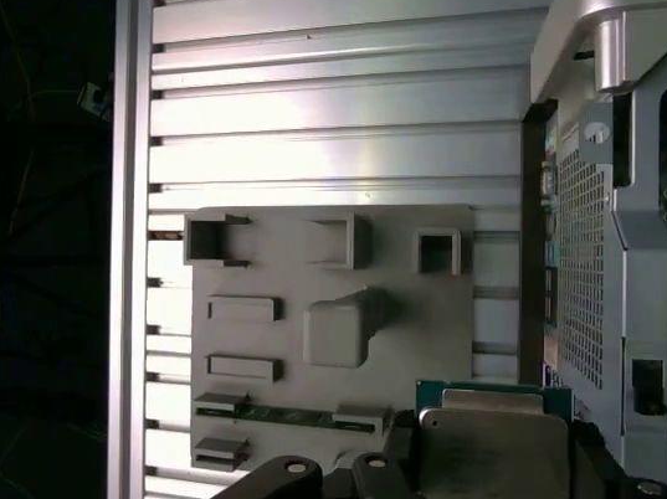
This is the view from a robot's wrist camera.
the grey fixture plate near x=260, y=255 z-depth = 38.2cm
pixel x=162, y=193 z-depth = 41.2cm
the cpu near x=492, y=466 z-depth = 15.0cm
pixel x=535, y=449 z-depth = 14.8cm
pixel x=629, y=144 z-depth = 19.3cm
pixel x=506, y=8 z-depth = 34.3cm
